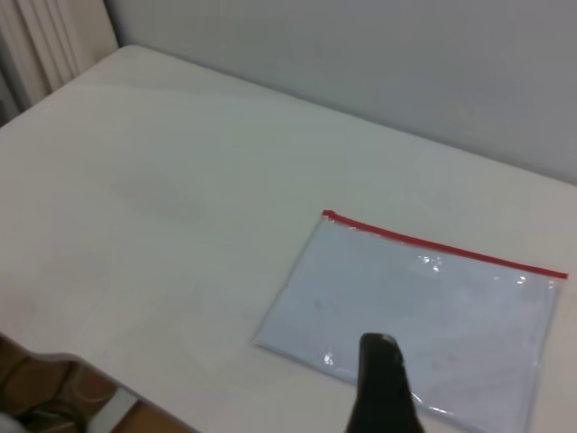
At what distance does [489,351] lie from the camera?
611mm

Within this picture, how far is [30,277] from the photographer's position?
72.3 cm

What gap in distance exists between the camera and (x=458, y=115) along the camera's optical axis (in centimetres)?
83.4

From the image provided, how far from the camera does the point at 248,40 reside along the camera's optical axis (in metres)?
0.94

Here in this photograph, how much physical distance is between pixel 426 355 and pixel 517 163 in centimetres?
38.4

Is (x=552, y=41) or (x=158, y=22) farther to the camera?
(x=158, y=22)

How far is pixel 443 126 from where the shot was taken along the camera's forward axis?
0.86 m

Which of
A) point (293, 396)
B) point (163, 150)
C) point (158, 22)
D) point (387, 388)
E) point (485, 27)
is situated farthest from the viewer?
point (158, 22)

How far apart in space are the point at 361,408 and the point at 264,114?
85.6 centimetres

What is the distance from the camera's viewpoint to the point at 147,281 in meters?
0.70

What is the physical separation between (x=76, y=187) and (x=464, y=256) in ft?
1.85

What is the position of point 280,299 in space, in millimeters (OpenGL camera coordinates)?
(-4, -96, -670)

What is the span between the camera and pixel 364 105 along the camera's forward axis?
0.91 meters

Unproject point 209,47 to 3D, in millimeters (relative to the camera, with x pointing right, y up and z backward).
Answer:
(-135, 317, -1003)

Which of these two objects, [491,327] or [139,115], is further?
[139,115]

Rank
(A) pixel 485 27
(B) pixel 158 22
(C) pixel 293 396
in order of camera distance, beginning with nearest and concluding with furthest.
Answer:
(C) pixel 293 396 → (A) pixel 485 27 → (B) pixel 158 22

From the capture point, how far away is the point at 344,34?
0.84 metres

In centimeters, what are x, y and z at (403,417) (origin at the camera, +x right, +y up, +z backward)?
(2.0, -3.2, -9.1)

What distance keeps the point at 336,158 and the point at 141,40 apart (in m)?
0.51

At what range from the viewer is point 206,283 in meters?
0.70

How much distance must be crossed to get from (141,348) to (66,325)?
105 mm

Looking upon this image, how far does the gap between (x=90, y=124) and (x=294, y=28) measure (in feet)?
1.23

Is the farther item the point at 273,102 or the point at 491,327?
the point at 273,102
